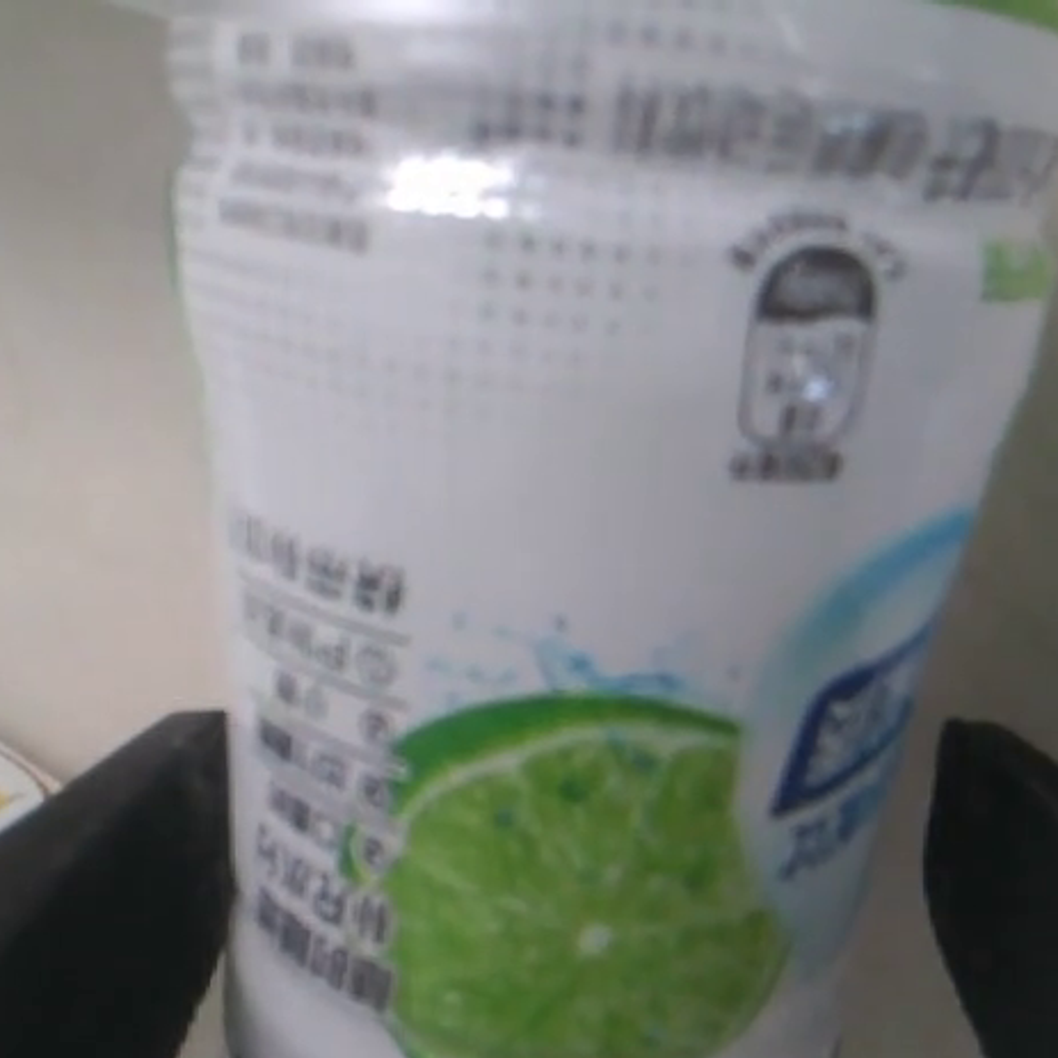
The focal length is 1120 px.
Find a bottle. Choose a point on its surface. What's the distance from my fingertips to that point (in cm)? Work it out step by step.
Where the fingertips would meet: pixel (601, 796), depth ≈ 12.0 cm
Bottle: pixel (613, 574), depth ≈ 6.9 cm
Forward = object depth - fingertip depth = 6.9 - 12.0 = -5.1 cm
Right of the fingertips ≈ 0.0 cm
Down from the fingertips ≈ -2.7 cm
Total distance = √(forward² + right² + down²) = √((-5.1)² + 0.0² + (-2.7)²) = 5.8 cm
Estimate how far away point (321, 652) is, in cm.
7.7
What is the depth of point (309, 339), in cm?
6.9
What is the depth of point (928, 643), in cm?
8.6
